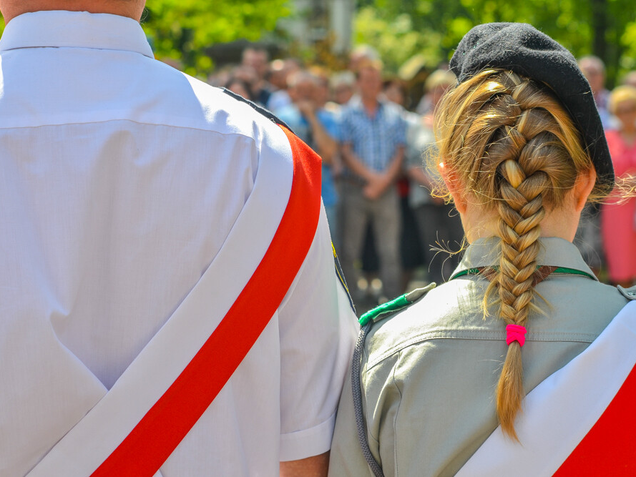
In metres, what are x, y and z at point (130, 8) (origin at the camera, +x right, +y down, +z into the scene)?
(-0.34, -0.42, 2.92)

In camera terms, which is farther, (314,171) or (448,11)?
(448,11)

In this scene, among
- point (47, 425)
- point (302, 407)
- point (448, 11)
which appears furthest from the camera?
point (448, 11)

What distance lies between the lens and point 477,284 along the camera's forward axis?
3067 millimetres

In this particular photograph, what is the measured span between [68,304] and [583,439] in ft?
3.02

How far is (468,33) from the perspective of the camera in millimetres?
3349

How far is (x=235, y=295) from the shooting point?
9.23ft

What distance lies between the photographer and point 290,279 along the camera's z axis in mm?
2901

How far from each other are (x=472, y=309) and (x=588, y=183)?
38cm

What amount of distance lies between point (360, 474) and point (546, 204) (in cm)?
62

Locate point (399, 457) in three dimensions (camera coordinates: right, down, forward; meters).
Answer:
(0.15, 0.40, 2.95)

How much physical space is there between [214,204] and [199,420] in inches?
15.0

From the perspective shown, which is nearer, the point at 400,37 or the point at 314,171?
the point at 314,171

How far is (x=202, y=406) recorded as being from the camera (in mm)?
2790

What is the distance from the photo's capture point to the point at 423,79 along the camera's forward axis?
27.5 meters

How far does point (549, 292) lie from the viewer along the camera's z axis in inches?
117

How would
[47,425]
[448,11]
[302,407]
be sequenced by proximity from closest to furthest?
1. [47,425]
2. [302,407]
3. [448,11]

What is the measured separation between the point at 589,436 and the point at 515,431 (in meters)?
0.13

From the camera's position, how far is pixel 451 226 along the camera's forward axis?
13817mm

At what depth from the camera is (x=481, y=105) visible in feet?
10.1

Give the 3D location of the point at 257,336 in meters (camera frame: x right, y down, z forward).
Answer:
(-0.11, 0.17, 2.87)

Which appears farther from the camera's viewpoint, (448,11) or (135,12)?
(448,11)

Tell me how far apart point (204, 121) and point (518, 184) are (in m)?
0.59
